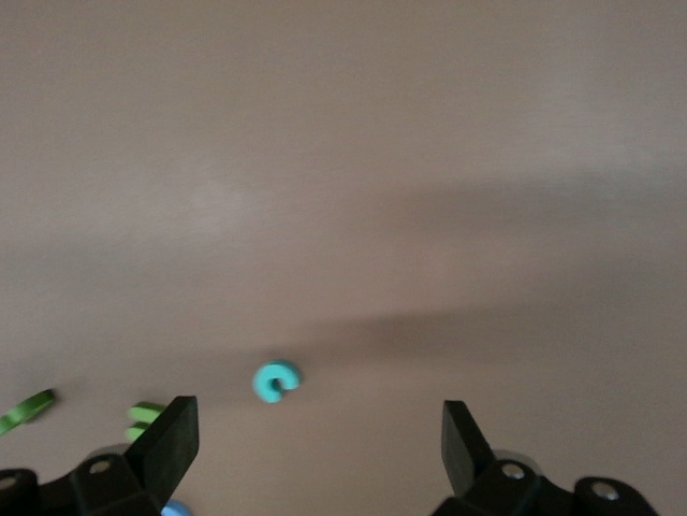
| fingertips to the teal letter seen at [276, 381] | 106 millimeters. |
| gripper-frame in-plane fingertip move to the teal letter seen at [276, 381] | Left 35 millimeters, down 22 millimeters. |
